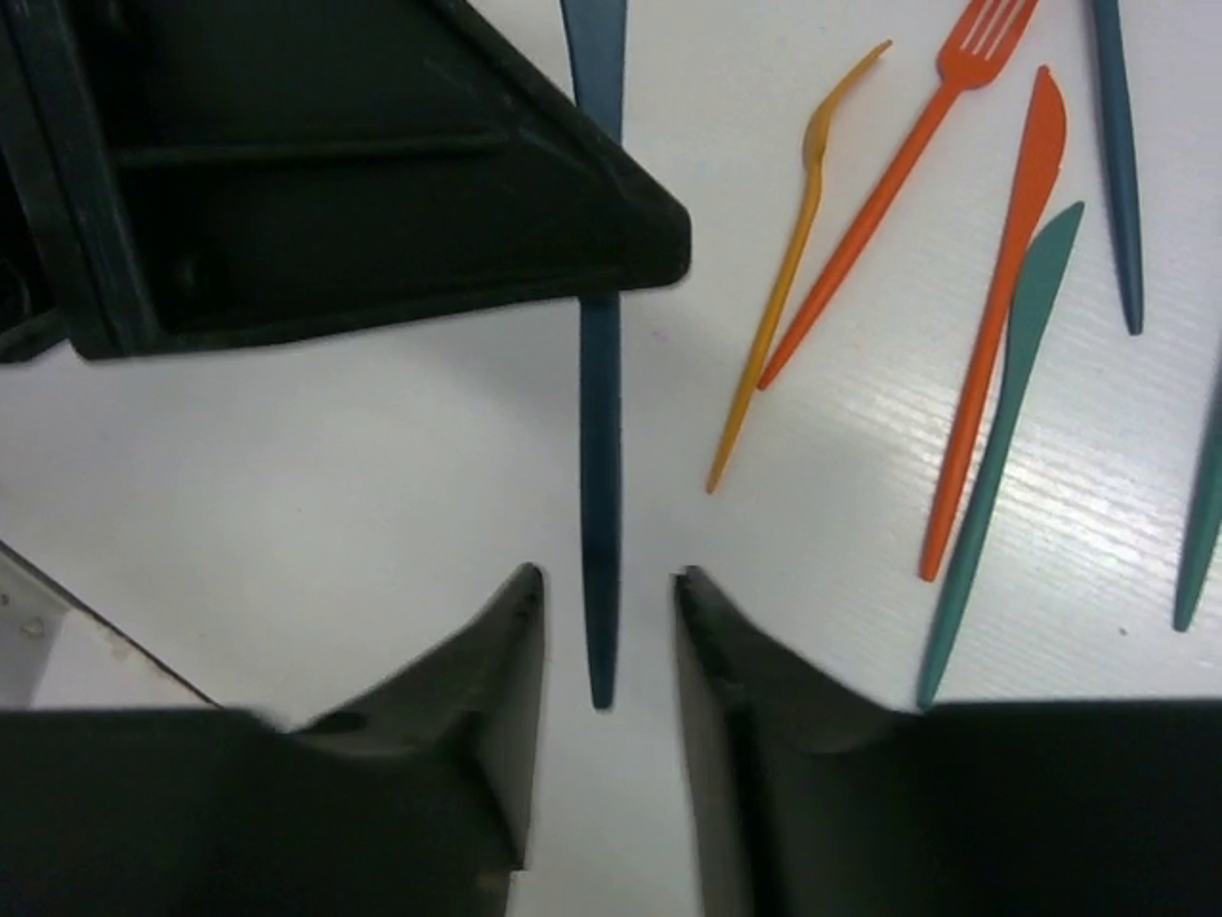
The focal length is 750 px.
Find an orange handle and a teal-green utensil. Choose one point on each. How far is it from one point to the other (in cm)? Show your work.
Orange handle: at (888, 186), depth ≈ 27.5 cm
Teal-green utensil: at (1045, 258), depth ≈ 26.3 cm
Gap in the image plane ≈ 5.9 cm
Depth gap = 27.5 - 26.3 = 1.2 cm
Distance = √(gap in the image plane² + depth gap²) = √(5.9² + 1.2²) = 6.0 cm
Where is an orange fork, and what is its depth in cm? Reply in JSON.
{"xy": [986, 33], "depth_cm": 26.8}
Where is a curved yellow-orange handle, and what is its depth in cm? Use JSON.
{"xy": [821, 123], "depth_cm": 28.4}
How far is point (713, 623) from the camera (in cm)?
10.9
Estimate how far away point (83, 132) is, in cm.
7.9
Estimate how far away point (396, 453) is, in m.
0.344
